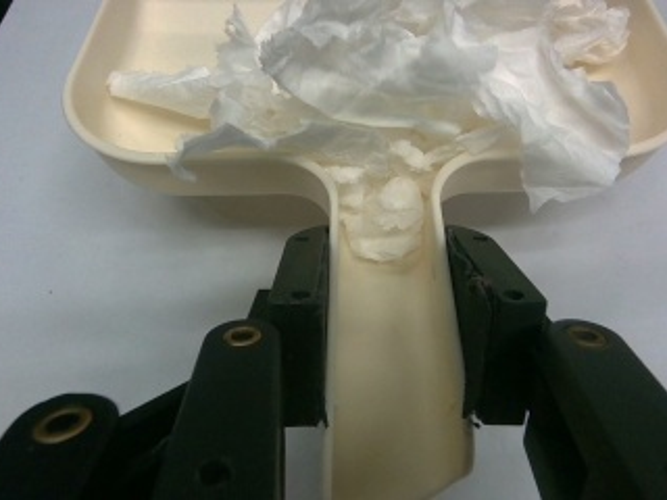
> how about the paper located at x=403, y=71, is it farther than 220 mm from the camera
No
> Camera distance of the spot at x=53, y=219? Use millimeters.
Approx. 169 mm
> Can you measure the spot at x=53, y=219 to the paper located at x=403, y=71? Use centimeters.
Approx. 14.1 cm
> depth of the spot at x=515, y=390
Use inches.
Approx. 2.8 in
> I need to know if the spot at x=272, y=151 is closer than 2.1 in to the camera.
No
